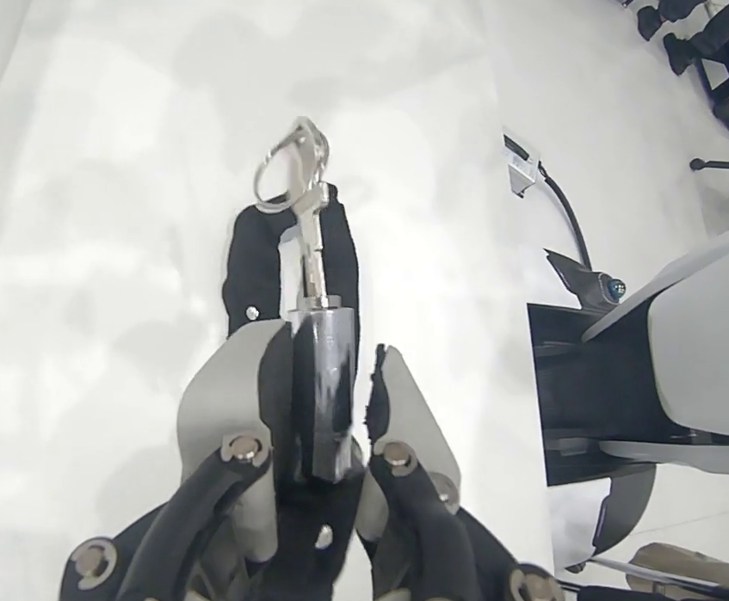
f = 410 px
Looking through the camera, the lock located at (322, 403) is about 10.5 centimetres away.
In this image, the depth of the spot at (244, 485) is roughly 7.3 centimetres.
The scene depth at the spot at (709, 340) is 39.6 centimetres.
Between the spot at (695, 101) and the spot at (153, 558), the greater distance from the camera belongs to the spot at (695, 101).
